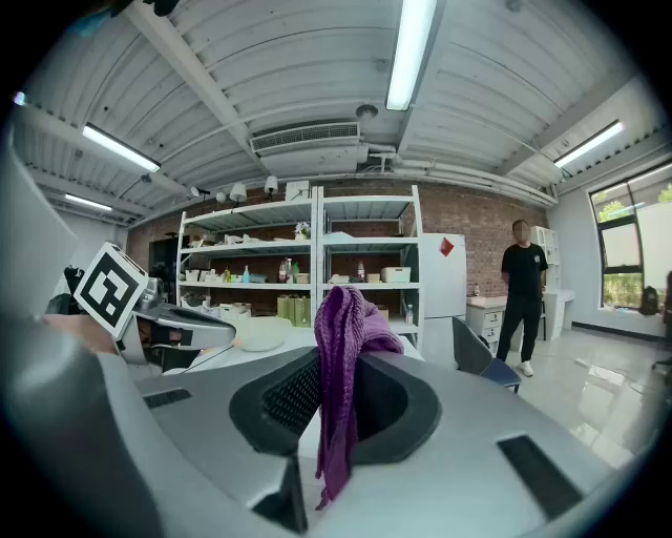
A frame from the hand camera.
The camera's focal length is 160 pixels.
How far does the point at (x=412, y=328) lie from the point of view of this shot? 4.5 ft
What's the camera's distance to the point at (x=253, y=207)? 5.1 ft
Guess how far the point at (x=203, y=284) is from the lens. 5.2 ft
